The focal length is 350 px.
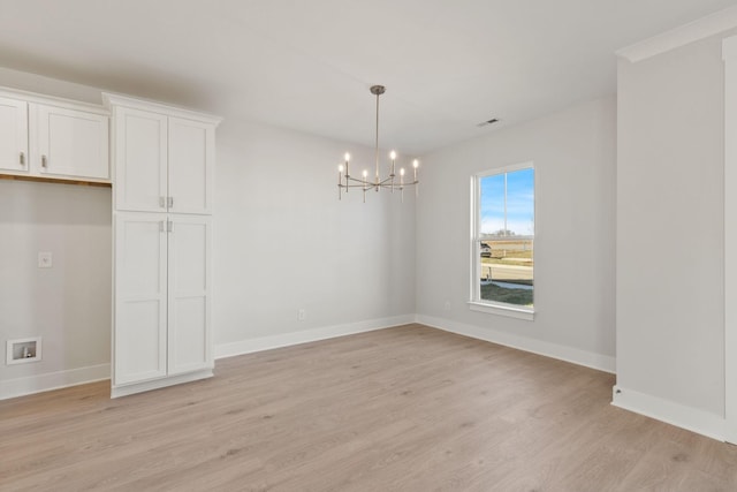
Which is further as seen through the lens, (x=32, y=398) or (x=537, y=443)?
(x=32, y=398)

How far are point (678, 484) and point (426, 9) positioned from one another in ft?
10.2

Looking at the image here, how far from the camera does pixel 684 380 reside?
8.09 feet

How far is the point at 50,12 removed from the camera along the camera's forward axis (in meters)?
2.24

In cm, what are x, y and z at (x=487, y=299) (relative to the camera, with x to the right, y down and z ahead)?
(166, 74, 483)

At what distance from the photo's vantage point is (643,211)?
8.81ft

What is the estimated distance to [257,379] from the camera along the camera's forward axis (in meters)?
3.30

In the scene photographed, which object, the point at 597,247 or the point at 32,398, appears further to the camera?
the point at 597,247

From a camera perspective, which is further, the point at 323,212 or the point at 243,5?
the point at 323,212

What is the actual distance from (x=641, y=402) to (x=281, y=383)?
2.95m

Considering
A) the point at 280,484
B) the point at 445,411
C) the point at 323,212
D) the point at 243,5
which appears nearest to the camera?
the point at 280,484

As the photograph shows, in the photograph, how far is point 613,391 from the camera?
9.40 feet

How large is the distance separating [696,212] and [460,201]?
279 cm

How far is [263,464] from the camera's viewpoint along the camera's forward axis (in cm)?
201

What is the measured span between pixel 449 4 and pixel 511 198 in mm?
2828

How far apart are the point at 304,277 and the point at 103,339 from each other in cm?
219

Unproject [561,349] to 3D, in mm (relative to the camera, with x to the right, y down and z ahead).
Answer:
(2141, 1150, 3846)

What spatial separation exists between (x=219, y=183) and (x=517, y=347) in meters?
4.05

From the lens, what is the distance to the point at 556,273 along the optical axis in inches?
155

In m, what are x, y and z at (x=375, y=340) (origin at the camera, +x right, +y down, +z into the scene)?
(0.10, 1.27, 4.65)

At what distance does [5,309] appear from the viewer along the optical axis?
2.92m

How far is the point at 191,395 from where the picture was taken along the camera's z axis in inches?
116

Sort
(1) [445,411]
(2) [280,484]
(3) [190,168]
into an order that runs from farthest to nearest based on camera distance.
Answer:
(3) [190,168]
(1) [445,411]
(2) [280,484]
